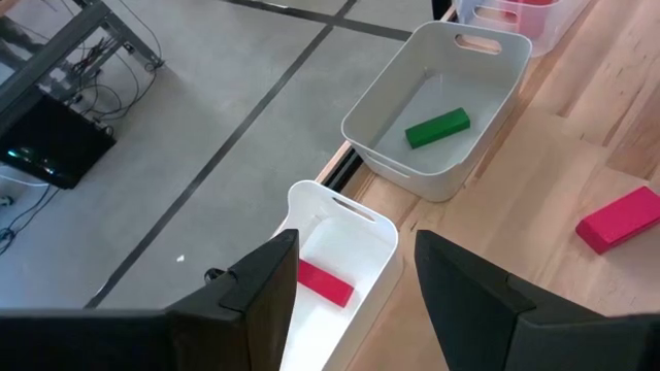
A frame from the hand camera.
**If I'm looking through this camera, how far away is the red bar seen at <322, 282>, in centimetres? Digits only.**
37.9

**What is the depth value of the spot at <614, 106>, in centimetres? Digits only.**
36.1

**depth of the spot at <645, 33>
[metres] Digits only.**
0.388

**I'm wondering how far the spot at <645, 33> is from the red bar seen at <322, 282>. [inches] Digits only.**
18.7

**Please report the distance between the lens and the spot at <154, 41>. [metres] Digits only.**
2.831

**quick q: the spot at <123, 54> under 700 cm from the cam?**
yes

